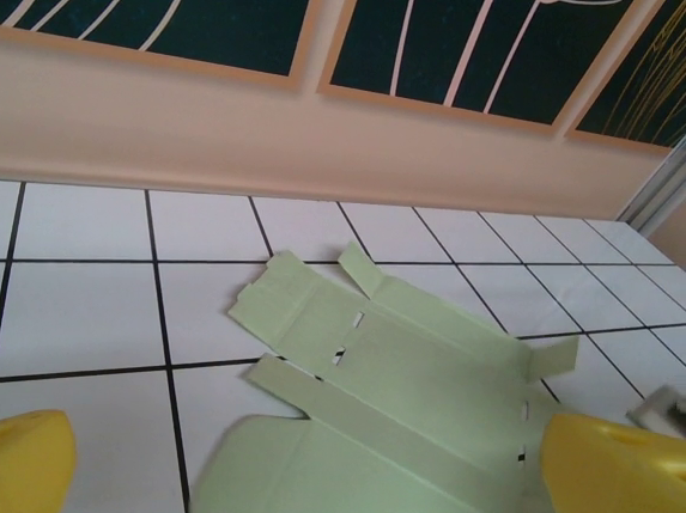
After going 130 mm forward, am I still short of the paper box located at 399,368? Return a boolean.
true

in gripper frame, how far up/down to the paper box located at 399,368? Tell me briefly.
You'd move 159 mm down.

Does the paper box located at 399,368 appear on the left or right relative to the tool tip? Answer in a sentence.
To line up with the paper box located at 399,368, the gripper must shift right.

